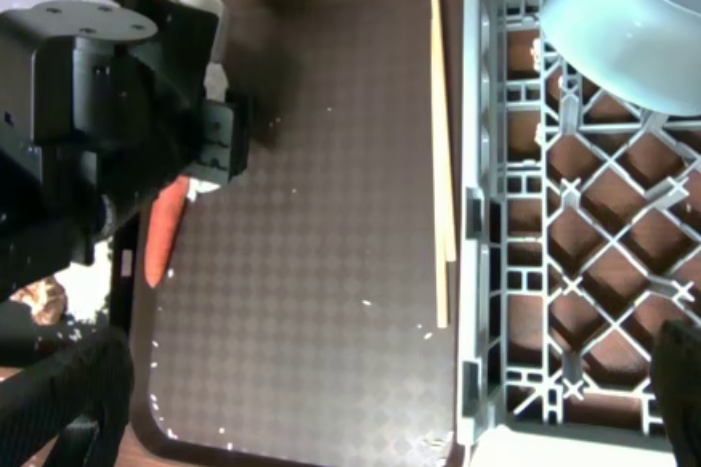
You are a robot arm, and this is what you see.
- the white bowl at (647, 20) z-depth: 0.26 meters.
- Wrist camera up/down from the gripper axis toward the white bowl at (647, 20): Up.
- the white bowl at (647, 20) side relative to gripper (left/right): Right.
